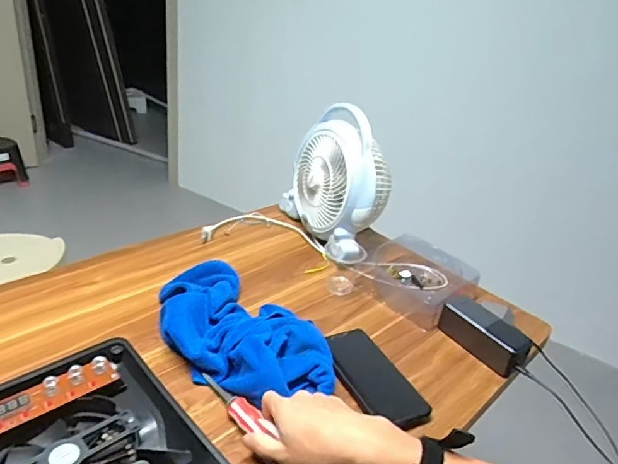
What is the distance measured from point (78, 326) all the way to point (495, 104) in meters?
0.816

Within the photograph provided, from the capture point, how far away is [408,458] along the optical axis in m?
0.422

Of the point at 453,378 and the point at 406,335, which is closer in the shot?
the point at 453,378

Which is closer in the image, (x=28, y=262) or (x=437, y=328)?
(x=437, y=328)

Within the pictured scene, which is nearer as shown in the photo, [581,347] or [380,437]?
[380,437]

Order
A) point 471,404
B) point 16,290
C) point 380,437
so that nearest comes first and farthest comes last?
point 380,437
point 471,404
point 16,290

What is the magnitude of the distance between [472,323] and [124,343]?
0.481 m

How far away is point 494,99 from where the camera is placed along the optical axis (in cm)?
90.6

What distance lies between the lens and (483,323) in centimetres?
69.5

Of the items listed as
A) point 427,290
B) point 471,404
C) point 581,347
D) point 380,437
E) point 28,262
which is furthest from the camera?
point 581,347

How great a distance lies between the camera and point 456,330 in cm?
73.3

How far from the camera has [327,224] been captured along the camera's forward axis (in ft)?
3.003

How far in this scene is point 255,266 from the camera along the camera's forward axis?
839 mm

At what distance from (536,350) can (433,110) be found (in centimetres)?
60.4

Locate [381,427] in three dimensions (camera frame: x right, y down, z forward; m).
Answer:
(0.069, 0.185, 0.451)

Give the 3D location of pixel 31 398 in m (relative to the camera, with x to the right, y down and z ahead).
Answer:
(-0.280, 0.169, 0.482)

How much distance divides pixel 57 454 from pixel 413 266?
2.121 ft

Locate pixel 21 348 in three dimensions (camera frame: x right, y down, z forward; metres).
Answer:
(-0.378, 0.153, 0.629)

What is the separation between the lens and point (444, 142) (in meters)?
1.193

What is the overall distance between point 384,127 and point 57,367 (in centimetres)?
105.8

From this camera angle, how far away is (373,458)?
1.391 feet

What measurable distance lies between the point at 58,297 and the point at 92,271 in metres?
0.077

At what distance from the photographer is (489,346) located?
0.691 meters
